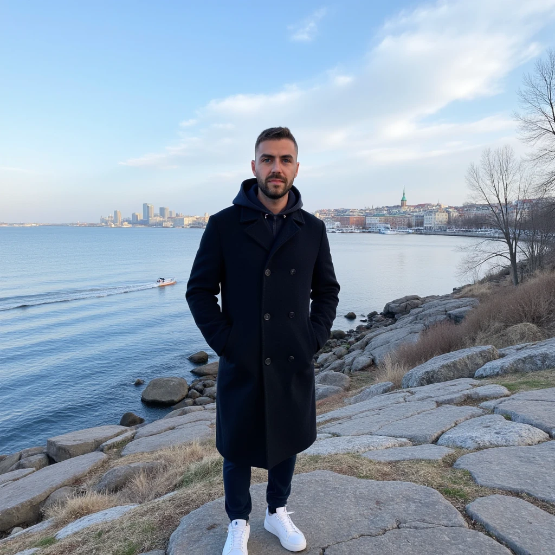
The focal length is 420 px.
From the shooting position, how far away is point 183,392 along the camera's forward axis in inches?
587

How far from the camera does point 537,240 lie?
23.3 meters

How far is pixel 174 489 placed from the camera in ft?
14.4

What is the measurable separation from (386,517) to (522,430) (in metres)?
1.97

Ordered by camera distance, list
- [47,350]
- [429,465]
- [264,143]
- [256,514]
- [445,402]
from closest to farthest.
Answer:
[264,143] < [256,514] < [429,465] < [445,402] < [47,350]

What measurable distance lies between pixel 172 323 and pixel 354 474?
77.6ft

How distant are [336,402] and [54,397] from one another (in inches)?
429

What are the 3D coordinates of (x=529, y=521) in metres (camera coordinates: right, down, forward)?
(1.50, 1.46, 2.53)

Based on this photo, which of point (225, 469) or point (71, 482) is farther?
point (71, 482)

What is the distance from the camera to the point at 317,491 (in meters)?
3.13

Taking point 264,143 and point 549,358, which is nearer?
point 264,143

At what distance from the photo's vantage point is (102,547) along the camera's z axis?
2918 millimetres

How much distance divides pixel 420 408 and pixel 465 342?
5593 millimetres

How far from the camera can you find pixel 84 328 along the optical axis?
2417cm

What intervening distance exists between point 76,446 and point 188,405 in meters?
5.38

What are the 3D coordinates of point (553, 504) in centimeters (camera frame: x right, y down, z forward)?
(177, 146, 272)

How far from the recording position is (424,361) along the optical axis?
10.2 metres

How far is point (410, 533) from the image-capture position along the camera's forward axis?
2510 millimetres

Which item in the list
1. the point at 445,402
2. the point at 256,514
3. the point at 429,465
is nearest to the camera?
the point at 256,514

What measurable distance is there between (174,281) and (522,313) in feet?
118

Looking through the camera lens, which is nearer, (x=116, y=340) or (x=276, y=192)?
(x=276, y=192)

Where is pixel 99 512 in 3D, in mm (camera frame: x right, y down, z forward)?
(-1688, 2233, 4016)

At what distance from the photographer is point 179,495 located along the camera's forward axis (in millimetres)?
3611
